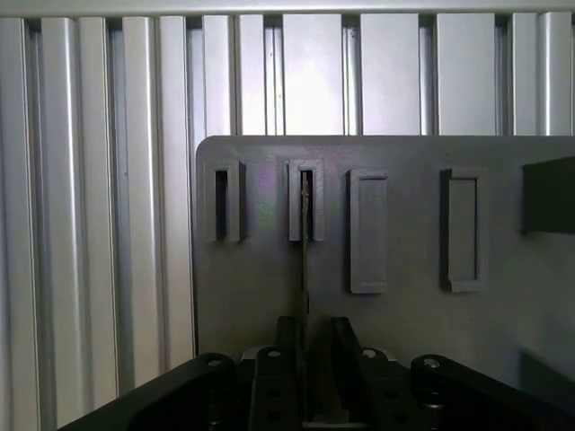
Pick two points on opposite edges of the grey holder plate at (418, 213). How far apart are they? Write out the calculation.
True size ≈ 18.5 cm
Edge pixels: (195, 259), (565, 259)
Apparent size = 565 − 195 = 370 px
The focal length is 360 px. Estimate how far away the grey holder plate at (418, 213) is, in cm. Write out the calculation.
Distance = focal length × true size ÷ apparent size = 360 × 18.5 ÷ 370 = 18.0 cm
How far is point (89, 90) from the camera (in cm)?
17.8
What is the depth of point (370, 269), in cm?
16.6
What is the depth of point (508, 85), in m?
0.184
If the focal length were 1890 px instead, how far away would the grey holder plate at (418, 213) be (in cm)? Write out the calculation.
Distance = focal length × true size ÷ apparent size = 1890 × 18.5 ÷ 370 = 94.5 cm
